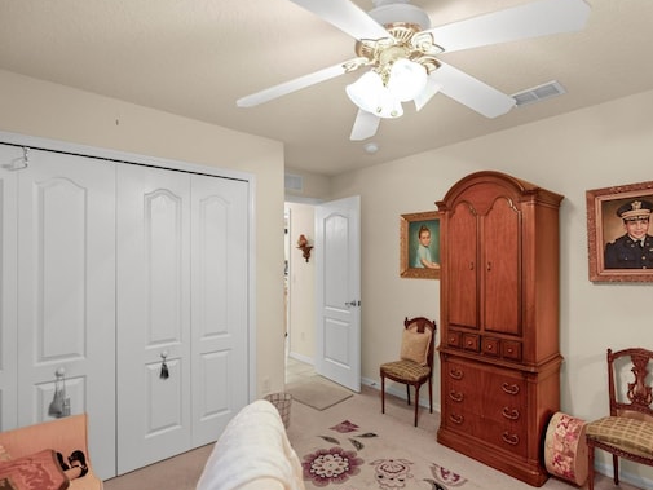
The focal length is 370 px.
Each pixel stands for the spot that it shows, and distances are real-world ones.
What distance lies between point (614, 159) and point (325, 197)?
3.17 meters

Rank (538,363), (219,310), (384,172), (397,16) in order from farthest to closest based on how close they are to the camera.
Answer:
(384,172)
(219,310)
(538,363)
(397,16)

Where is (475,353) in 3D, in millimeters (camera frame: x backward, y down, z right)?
(-2734, 824, 1132)

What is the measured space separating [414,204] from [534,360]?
6.42ft

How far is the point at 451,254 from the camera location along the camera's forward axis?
2937mm

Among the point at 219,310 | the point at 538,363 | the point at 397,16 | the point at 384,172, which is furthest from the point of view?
the point at 384,172

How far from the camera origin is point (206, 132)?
10.2 ft

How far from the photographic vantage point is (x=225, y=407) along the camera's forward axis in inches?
124

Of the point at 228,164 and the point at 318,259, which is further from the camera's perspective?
the point at 318,259

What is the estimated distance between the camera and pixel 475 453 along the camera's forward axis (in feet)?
8.82

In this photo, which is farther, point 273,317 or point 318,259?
point 318,259

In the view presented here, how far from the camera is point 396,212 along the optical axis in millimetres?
4069

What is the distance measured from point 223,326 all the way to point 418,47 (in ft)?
8.46

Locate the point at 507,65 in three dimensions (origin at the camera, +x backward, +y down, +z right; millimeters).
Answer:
(-2036, -1020, 1030)

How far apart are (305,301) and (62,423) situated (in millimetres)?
3660

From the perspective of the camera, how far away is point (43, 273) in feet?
8.01

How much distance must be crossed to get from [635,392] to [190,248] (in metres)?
3.32

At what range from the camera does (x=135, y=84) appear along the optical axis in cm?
245

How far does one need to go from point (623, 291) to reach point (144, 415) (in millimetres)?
3501

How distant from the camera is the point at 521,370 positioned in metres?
2.44

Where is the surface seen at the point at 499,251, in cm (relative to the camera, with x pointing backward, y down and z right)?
(-260, 5, 126)

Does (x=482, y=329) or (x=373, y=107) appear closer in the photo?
(x=373, y=107)

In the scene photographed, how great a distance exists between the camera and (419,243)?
150 inches
